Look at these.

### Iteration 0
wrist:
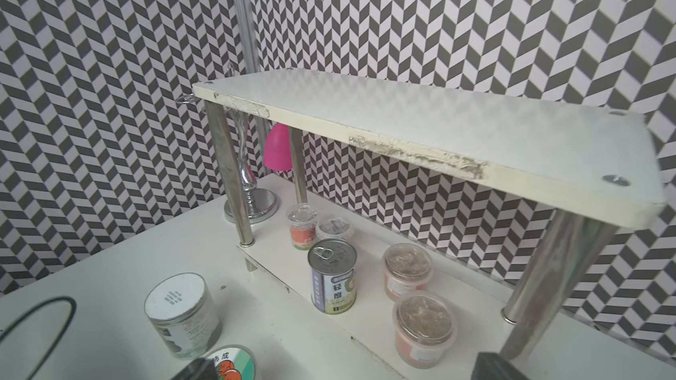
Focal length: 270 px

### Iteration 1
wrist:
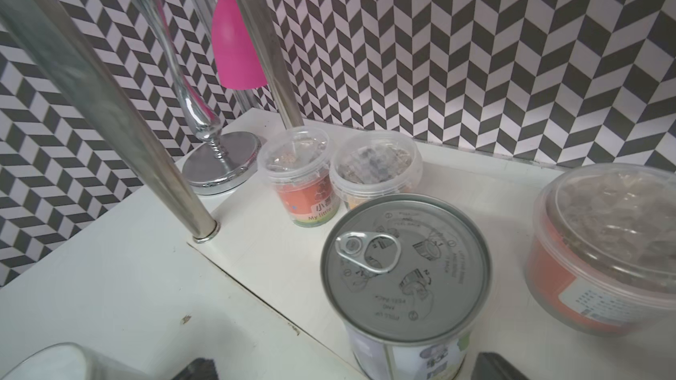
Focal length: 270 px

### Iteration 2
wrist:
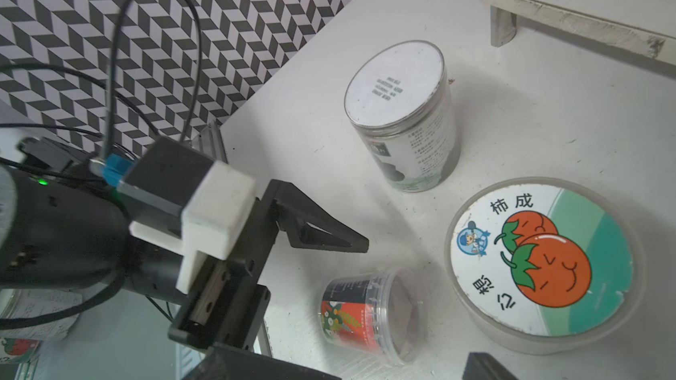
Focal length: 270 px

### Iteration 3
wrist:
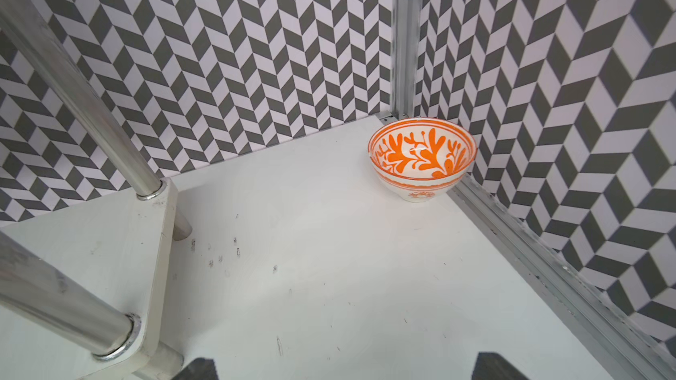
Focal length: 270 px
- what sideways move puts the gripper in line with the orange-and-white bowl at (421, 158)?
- Maybe 0.117 metres right.
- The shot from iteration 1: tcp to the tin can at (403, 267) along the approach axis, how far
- The tin can at (403, 267): 0.040 metres.
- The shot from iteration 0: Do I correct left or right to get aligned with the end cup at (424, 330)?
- right
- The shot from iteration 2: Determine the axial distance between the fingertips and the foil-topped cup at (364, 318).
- About 0.081 metres along the axis.
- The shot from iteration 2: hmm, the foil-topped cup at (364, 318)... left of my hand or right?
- Right, as far as I can tell.
